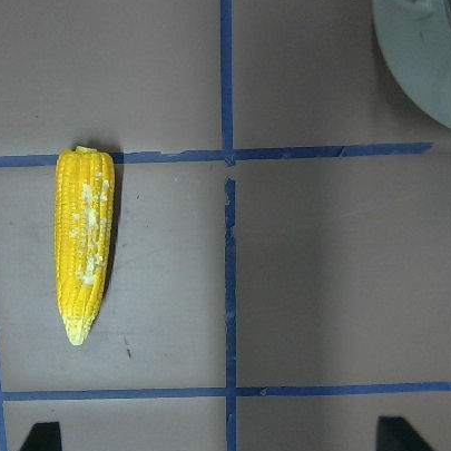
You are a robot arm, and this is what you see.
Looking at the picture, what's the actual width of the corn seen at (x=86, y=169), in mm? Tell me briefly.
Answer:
The span of the corn seen at (x=86, y=169) from edge to edge is 46 millimeters.
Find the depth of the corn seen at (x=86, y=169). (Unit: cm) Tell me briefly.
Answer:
From the viewpoint of this photo, the corn seen at (x=86, y=169) is 43.2 centimeters away.
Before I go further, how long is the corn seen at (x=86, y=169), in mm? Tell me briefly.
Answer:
Tip to tip, the corn seen at (x=86, y=169) measures about 174 millimeters.
